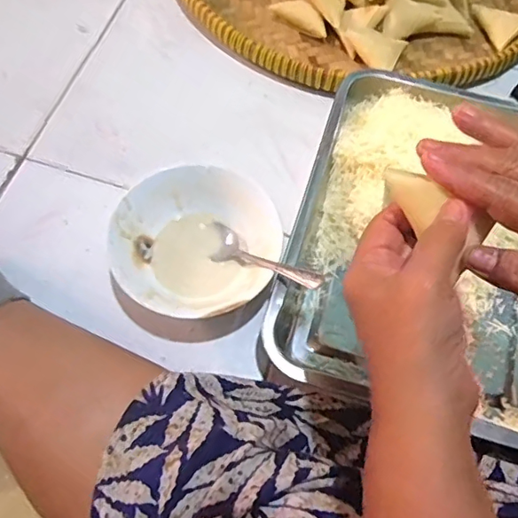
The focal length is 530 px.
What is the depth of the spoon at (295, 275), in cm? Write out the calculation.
Edges: (213, 224), (324, 281)
True size across the view ≈ 10.6 cm
Size in the image = sqrt((324 - 213)^2 + (281 - 224)^2) = 125 px
Distance from the camera = focal length * true size / size in the image = 530 * 10.6 / 125 = 44.9 cm
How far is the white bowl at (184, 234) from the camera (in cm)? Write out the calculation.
Edges: (107, 242), (283, 242)
True size across the view ≈ 15.7 cm
Size in the image = 283 - 107 = 176 px
Distance from the camera = focal length * true size / size in the image = 530 * 15.7 / 176 = 47.3 cm
